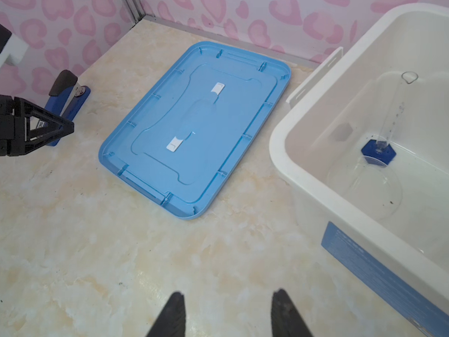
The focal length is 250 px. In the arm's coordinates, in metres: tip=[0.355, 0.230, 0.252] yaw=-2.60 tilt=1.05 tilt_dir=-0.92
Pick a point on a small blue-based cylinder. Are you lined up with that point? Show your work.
Small blue-based cylinder: at (373, 150)
Going straight down, the gripper lands at: (265, 325)
Gap right in the image ~ 0.177 m
Gap up in the image ~ 0.201 m
Image right, in the arm's axes = (cos(yaw), sin(yaw)) = (cos(-2.60), sin(-2.60)) = (-0.857, -0.516)
Image up, in the arm's axes = (-sin(yaw), cos(yaw)) = (0.516, -0.857)
Move = gap right * image right + gap up * image up = 0.177 * (-0.857, -0.516) + 0.201 * (0.516, -0.857) = (-0.048, -0.264) m
Target = tip + move = (0.355, 0.230) + (-0.048, -0.264) = (0.307, -0.034) m
Distance to move = sqrt((-0.048)**2 + (-0.264)**2) = 0.268 m
Lined up (within 0.02 m)? 0.268 >= 0.02, so no
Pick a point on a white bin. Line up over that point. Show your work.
White bin: at (276, 132)
Going straight down, the gripper lands at: (265, 325)
Gap right in the image ~ 0.033 m
Gap up in the image ~ 0.126 m
Image right, in the arm's axes = (cos(yaw), sin(yaw)) = (cos(-2.60), sin(-2.60)) = (-0.857, -0.516)
Image up, in the arm's axes = (-sin(yaw), cos(yaw)) = (0.516, -0.857)
Move = gap right * image right + gap up * image up = 0.033 * (-0.857, -0.516) + 0.126 * (0.516, -0.857) = (0.037, -0.125) m
Target = tip + move = (0.355, 0.230) + (0.037, -0.125) = (0.392, 0.105) m
Distance to move = sqrt(0.037**2 + (-0.125)**2) = 0.130 m
Lined up before the move (within 0.02 m)? 0.130 >= 0.02, so no
